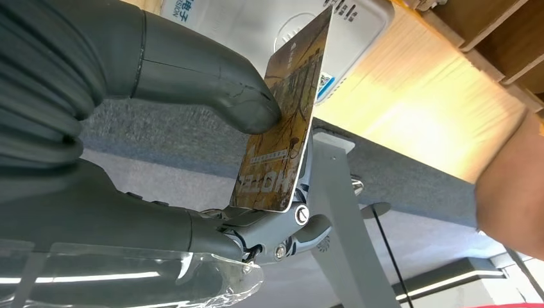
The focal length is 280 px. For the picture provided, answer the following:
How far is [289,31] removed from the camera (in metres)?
0.159

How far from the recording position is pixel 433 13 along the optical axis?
0.392 feet
